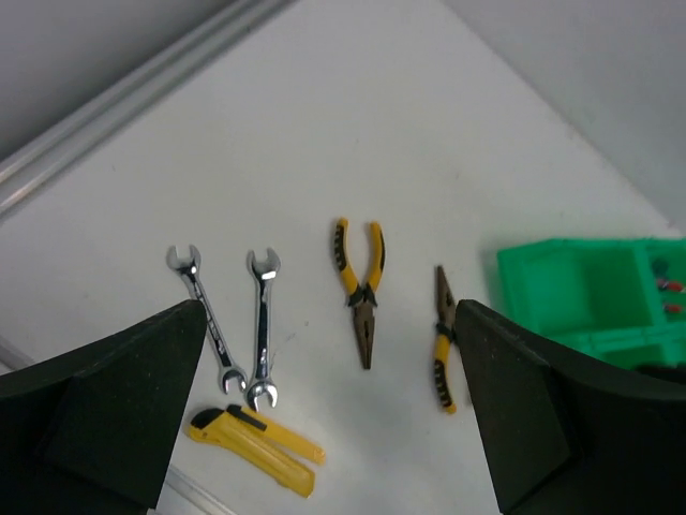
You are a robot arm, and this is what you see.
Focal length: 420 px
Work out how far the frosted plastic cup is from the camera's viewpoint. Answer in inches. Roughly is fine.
I can't see the frosted plastic cup here.

Pick the nearer of the green tray and the surface at (x=6, y=194).
The surface at (x=6, y=194) is the nearer one.

how far apart the surface at (x=450, y=442) and the surface at (x=132, y=392)
Answer in inches. Roughly is fine.
About 16 inches, straight-line.

